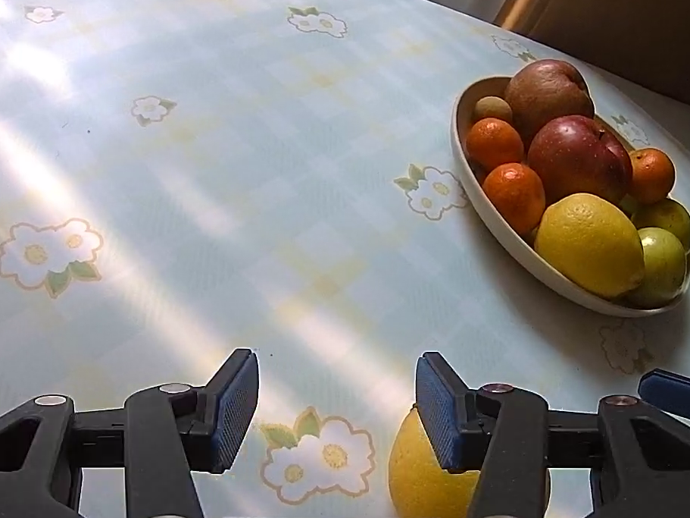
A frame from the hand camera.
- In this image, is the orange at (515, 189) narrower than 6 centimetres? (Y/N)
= Y
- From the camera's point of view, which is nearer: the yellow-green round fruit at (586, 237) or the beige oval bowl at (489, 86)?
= yellow-green round fruit
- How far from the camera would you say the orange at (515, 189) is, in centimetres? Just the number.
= 26.8
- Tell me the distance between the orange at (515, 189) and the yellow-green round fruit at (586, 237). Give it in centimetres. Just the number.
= 4.3
